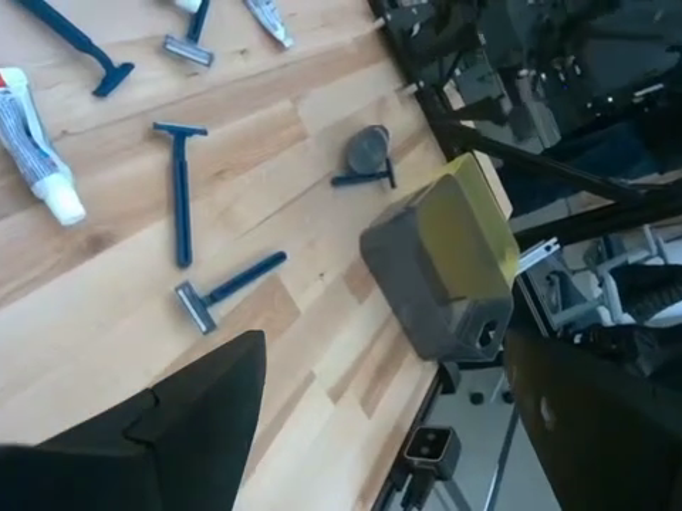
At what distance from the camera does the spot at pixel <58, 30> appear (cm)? Somewhere near 31.5 cm.
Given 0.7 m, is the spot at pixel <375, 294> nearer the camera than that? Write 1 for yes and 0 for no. 1
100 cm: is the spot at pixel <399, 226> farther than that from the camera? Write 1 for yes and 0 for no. 0
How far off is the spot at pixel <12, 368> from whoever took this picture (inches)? The depth is 10.0 in.
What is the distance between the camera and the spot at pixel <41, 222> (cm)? I'd say 28.5 cm.
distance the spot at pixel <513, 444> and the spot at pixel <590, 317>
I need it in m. I'd say 0.949 m.
